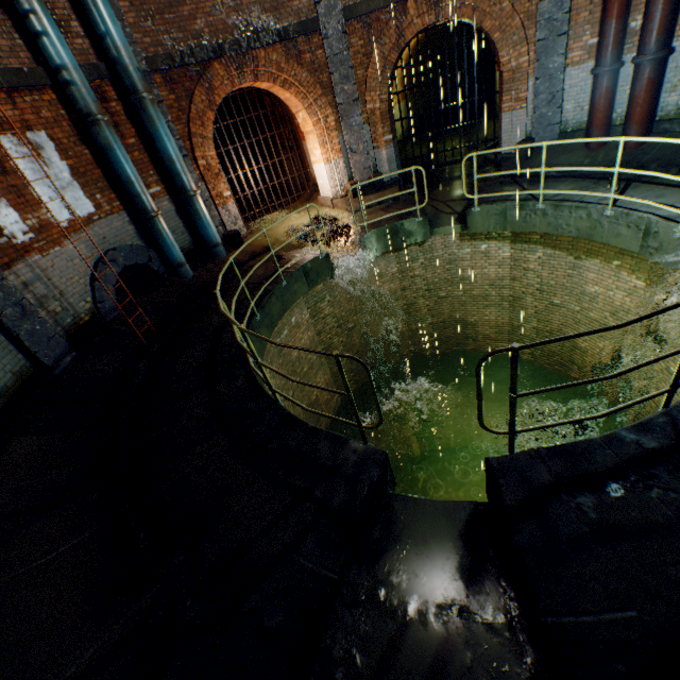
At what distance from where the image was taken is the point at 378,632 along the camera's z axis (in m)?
2.51

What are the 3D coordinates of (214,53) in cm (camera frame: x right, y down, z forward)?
(-325, -740, 878)

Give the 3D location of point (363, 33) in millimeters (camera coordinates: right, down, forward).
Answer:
(673, -8635, 9578)

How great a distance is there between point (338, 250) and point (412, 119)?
1591 centimetres

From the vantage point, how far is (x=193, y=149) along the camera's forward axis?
9094 mm

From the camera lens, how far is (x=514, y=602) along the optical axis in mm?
2506

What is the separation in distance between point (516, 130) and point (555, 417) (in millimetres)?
8901

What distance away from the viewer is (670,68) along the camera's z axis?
24.4 ft

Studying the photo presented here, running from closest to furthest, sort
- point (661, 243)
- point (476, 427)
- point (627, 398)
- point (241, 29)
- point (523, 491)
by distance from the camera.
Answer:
point (523, 491) < point (661, 243) < point (627, 398) < point (241, 29) < point (476, 427)

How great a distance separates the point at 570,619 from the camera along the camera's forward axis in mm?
2201

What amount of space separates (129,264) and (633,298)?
11.1 meters

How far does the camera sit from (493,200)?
8578 millimetres

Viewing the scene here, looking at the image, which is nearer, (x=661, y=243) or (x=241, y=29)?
(x=661, y=243)

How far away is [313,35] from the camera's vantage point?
9.49 m

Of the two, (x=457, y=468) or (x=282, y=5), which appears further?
(x=457, y=468)

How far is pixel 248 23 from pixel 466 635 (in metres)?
12.7

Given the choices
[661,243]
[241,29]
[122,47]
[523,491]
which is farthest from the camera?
[241,29]

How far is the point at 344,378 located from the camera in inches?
124

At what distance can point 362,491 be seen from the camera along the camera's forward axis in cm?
329

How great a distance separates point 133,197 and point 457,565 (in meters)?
9.16

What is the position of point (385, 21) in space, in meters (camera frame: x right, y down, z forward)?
(1.25, -8.82, 9.42)

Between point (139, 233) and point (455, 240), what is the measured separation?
830 centimetres

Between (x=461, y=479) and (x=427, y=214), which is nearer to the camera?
(x=427, y=214)
